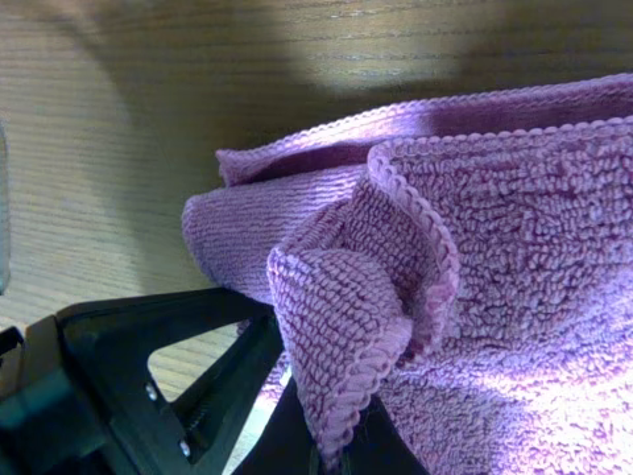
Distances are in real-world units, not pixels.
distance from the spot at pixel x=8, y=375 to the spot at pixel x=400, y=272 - 3.6 in
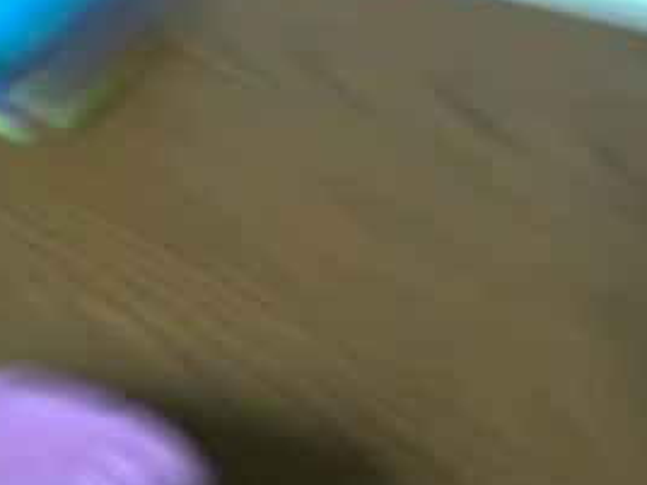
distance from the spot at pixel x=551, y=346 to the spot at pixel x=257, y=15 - 12.3 in
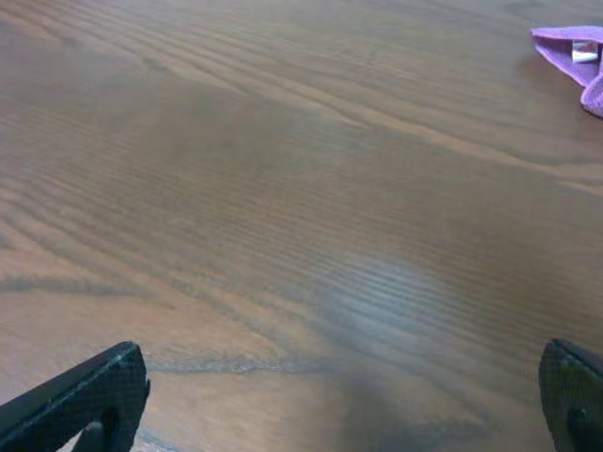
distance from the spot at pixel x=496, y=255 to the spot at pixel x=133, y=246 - 8.5 in
